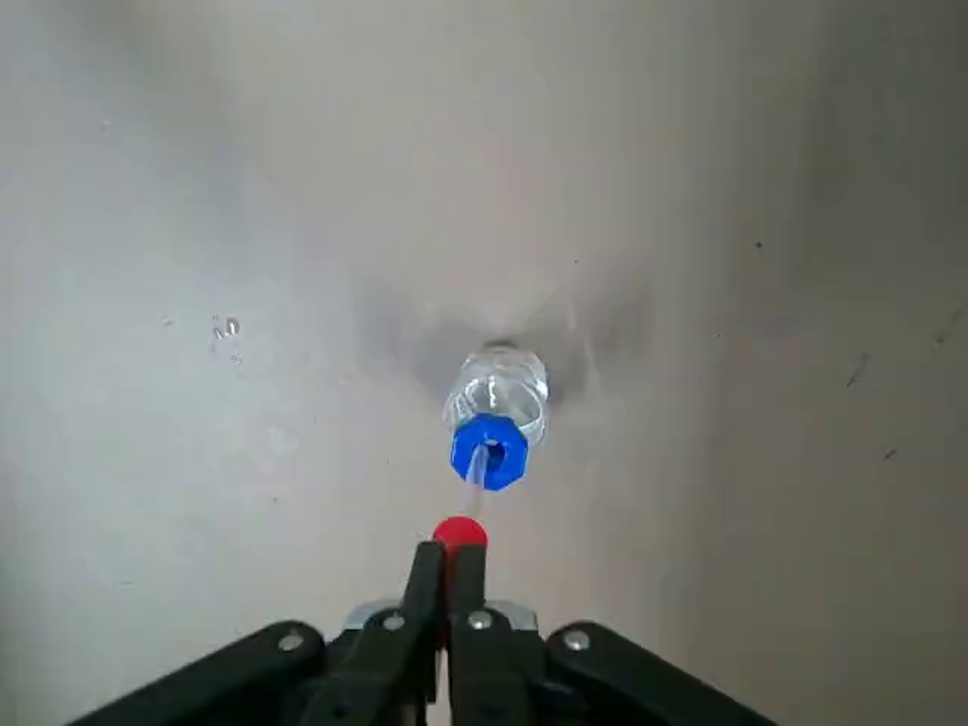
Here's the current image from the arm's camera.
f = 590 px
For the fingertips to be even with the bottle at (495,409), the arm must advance 12.9 cm.
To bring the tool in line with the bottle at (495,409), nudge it right.
